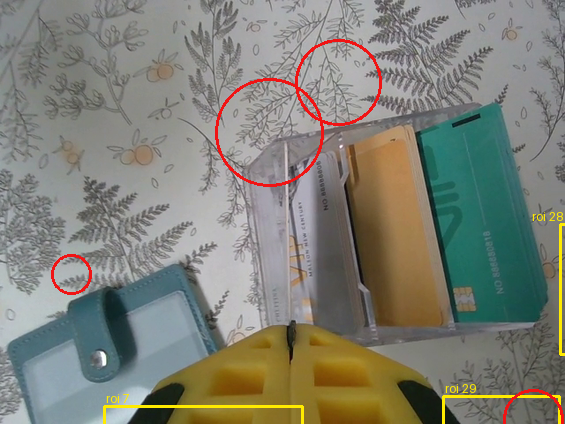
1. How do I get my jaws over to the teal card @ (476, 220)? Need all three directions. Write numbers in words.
right by eighty-five millimetres, up by three millimetres, forward by sixty-eight millimetres
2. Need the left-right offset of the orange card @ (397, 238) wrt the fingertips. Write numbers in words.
right by fifty-two millimetres
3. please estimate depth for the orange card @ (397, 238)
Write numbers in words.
one hundred sixty millimetres
